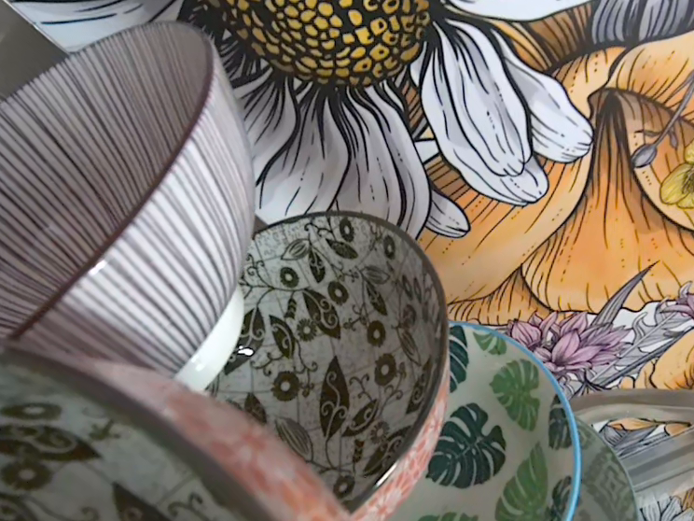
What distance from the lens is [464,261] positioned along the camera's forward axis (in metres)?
0.406

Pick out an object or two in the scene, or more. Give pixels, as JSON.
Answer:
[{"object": "pink-lined bowl", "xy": [70, 209]}]

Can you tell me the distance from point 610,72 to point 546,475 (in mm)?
199

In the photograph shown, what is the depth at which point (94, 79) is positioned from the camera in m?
0.187

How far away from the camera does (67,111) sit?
188 mm

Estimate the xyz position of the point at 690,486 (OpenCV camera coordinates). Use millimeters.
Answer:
(358, 221, 602)

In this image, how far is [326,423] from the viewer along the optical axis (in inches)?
8.68

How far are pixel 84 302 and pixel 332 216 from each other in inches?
4.56

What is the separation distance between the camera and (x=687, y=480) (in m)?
0.603

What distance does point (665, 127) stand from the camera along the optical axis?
34.4 centimetres

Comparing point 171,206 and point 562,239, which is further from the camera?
point 562,239

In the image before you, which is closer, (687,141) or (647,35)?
(647,35)

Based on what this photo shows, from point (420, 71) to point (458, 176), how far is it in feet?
0.218

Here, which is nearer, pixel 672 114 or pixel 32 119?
pixel 32 119

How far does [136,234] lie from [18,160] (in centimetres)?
8.2

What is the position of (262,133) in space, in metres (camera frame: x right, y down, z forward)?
(-0.041, -0.058, 0.328)

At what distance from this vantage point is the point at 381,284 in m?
0.214

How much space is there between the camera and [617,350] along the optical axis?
496mm
